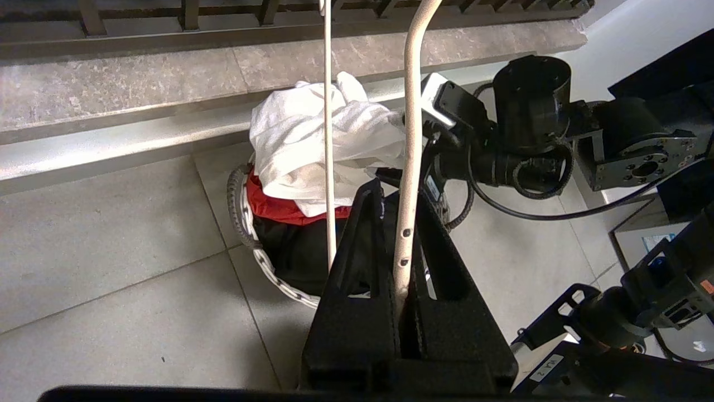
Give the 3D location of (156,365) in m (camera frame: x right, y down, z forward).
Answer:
(-0.403, 0.326, 0.730)

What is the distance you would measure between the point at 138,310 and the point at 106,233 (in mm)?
173

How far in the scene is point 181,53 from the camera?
615 mm

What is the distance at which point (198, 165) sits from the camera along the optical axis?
867mm

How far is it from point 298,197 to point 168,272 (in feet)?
1.401

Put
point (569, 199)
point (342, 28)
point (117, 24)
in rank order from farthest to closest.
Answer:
point (569, 199)
point (342, 28)
point (117, 24)

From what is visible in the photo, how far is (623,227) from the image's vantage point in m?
1.502

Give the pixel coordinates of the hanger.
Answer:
(411, 139)

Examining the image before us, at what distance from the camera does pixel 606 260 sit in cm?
147.0

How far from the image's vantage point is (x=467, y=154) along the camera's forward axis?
363mm

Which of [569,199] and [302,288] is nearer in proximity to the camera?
[302,288]

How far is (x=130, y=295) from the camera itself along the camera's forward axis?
0.741 m

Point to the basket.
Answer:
(273, 280)

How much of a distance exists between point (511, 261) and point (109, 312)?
3.804ft

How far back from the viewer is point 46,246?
0.698m

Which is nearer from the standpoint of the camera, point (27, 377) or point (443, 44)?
point (27, 377)

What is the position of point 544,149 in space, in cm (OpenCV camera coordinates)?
(16.7, -4.9, 32.1)

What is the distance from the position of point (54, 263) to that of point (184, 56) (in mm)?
474

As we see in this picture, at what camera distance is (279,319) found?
0.865m
